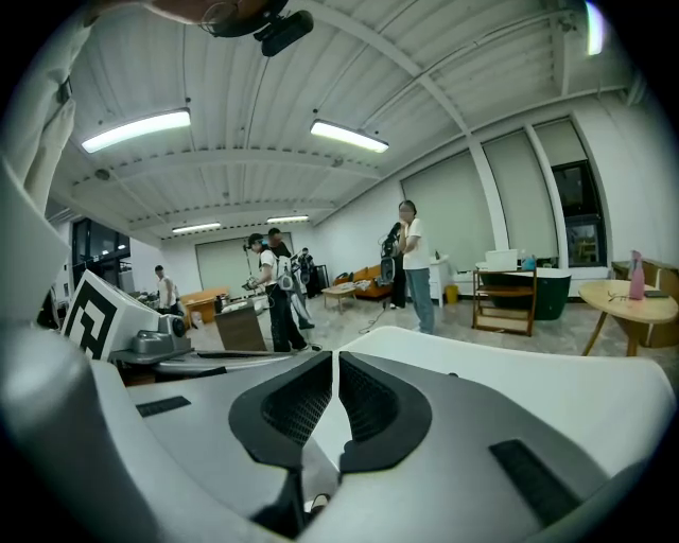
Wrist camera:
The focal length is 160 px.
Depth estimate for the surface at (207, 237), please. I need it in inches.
About 162 inches

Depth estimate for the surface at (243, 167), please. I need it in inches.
About 81 inches

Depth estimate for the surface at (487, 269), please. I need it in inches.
About 55 inches

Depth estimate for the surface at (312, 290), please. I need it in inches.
About 204 inches

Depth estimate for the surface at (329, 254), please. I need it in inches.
About 219 inches

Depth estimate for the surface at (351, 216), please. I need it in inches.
About 171 inches

